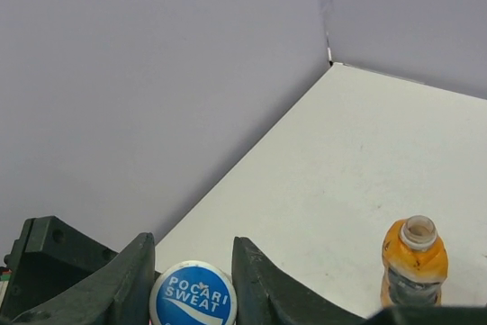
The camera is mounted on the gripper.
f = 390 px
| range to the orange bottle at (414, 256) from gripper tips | 12.6 inches |
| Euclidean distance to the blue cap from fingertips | 1.2 inches |
